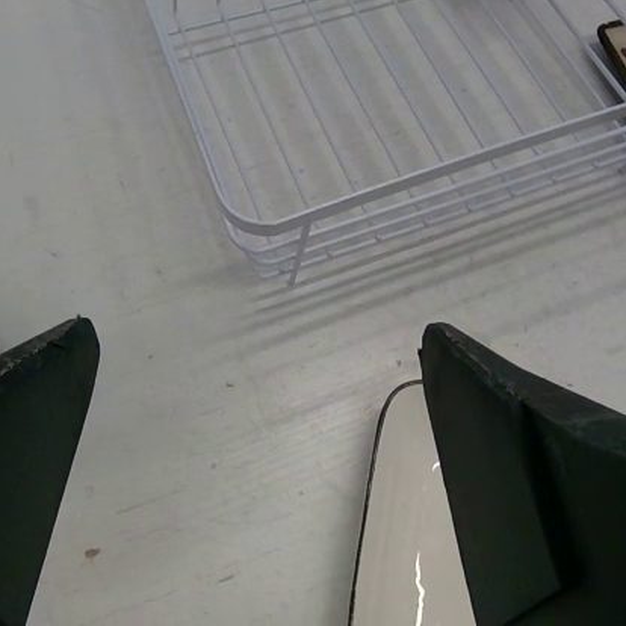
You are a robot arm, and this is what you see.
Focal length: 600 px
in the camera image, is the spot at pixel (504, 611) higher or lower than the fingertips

Lower.

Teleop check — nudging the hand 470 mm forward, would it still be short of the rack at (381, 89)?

No.

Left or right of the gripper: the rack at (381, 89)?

right

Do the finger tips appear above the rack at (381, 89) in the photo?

No.

